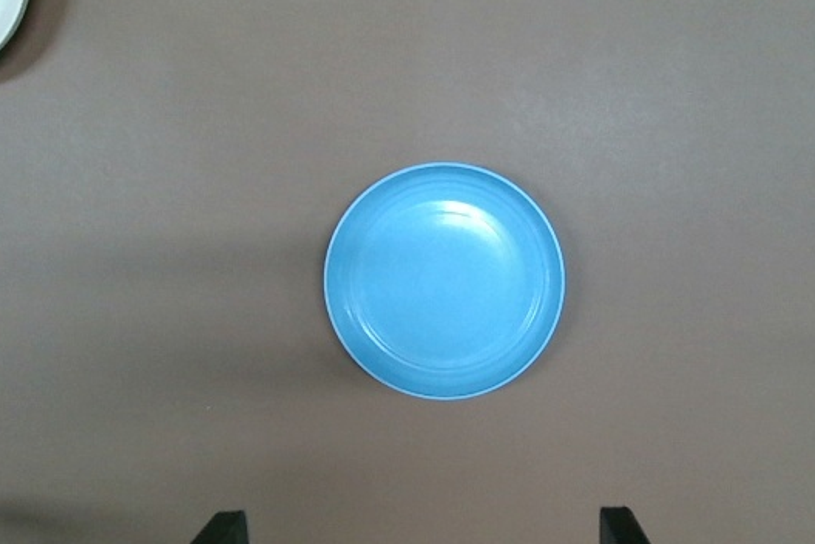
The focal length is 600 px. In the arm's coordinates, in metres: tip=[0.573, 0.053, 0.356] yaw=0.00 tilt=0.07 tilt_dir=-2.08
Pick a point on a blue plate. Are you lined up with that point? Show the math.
Blue plate: at (443, 278)
Where the gripper would land: (462, 295)
Offset right in the image ≈ -0.016 m
Offset up in the image ≈ 0.015 m
Image right, in the arm's axes = (cos(yaw), sin(yaw)) = (cos(0.00), sin(0.00)) = (1.000, 0.000)
Image up, in the arm's axes = (-sin(yaw), cos(yaw)) = (0.000, 1.000)
Move = offset right * image right + offset up * image up = -0.016 * (1.000, 0.000) + 0.015 * (0.000, 1.000) = (-0.016, 0.015) m
Goal = tip + move = (0.573, 0.053) + (-0.016, 0.015) = (0.557, 0.068) m
Length of the move = sqrt((-0.016)^2 + 0.015^2) = 0.022 m
Lined up (within 0.02 m)? 0.022 >= 0.02, so no
